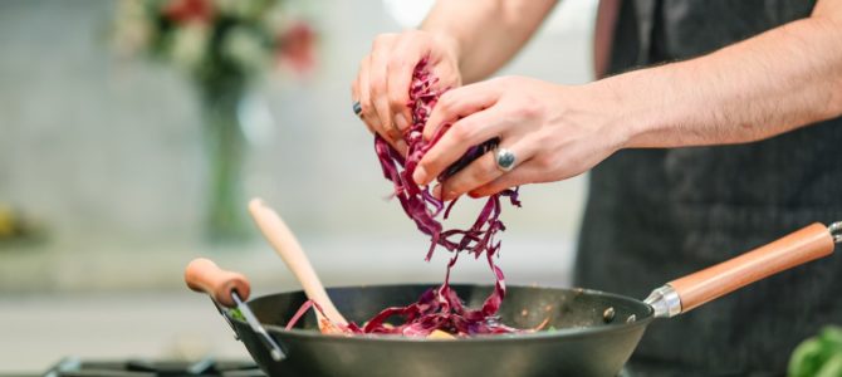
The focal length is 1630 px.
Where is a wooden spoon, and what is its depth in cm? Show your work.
Location: (297, 263)
Endpoints: (254, 199), (341, 332)
Apparent span = sqrt((341 - 254)^2 + (332 - 199)^2) = 159 px
Physical span ≈ 13.3 cm
Distance from the camera = focal length * physical span / apparent span = 1630 * 13.3 / 159 = 136.3 cm
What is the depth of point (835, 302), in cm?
157.3
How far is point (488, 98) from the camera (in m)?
1.153
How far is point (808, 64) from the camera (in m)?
1.286
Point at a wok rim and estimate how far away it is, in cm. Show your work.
Location: (469, 339)
Endpoints: (235, 321), (654, 317)
Apparent span = sqrt((654 - 235)^2 + (321 - 317)^2) = 419 px
Physical span ≈ 27.9 cm
Distance from the camera = focal length * physical span / apparent span = 1630 * 27.9 / 419 = 108.5 cm
